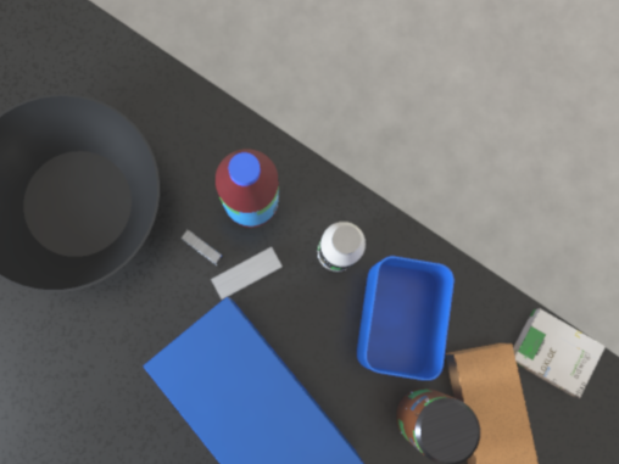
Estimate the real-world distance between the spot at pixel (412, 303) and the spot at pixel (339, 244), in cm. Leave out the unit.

16.2

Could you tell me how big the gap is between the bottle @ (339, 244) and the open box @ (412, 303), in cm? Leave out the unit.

2.1

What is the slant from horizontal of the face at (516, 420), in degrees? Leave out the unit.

0

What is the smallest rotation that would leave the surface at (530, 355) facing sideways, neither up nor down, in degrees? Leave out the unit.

90

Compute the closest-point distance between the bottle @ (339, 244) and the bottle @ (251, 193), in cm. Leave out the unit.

6.4

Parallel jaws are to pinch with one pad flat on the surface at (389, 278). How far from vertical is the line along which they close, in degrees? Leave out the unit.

0

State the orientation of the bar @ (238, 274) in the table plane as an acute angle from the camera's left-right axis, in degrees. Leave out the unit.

29

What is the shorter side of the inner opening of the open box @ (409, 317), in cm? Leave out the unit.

8.1

